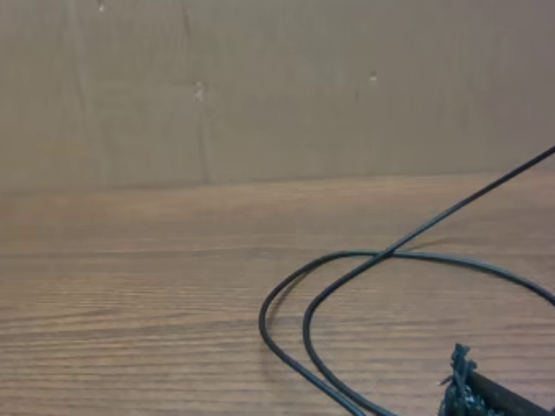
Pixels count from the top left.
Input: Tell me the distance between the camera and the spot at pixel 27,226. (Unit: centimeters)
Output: 59.3
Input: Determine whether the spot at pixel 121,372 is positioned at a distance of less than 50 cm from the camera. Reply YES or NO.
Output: YES
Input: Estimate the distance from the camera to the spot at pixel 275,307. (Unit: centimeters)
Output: 42.4
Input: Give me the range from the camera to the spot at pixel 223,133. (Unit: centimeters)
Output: 62.9
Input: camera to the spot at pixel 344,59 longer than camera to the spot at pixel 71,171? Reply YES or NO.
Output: NO
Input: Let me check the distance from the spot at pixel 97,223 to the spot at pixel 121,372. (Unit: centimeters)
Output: 25.6
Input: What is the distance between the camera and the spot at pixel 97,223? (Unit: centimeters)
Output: 58.2
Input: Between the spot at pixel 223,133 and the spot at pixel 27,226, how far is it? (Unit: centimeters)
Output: 25.9
